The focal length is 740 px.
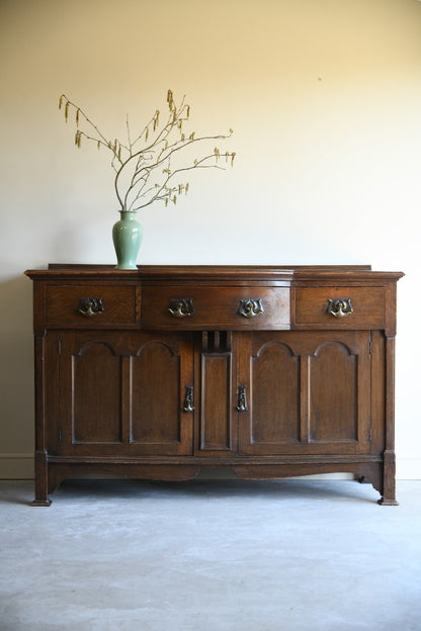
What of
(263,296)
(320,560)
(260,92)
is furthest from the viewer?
(260,92)

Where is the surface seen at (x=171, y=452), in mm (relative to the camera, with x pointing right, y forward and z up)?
(-158, 3008, -557)

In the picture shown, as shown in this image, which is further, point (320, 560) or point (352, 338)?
point (352, 338)

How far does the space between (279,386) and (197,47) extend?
1642 millimetres

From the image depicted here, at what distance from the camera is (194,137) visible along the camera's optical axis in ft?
11.4

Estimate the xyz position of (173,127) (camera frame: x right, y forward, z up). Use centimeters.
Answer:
(-17, 348, 88)

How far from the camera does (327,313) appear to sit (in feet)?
9.84

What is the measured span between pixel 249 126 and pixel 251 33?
1.42 ft

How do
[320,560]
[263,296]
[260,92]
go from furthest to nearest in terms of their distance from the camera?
[260,92], [263,296], [320,560]

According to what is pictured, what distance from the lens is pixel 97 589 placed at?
7.02 feet

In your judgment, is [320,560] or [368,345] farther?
[368,345]

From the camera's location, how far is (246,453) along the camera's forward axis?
119 inches

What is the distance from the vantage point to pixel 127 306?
2957 mm

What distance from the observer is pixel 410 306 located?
3.49 meters

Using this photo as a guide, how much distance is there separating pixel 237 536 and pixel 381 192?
1.76 meters

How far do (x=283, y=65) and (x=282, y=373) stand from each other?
1.48 meters

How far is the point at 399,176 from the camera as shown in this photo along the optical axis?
3.49 m

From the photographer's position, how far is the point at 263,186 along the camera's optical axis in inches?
137

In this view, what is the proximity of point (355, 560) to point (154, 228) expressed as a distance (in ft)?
5.84

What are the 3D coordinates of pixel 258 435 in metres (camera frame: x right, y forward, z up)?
(0.20, 3.03, -0.49)

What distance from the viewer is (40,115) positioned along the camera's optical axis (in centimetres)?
347

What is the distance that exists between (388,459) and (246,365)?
0.70 meters
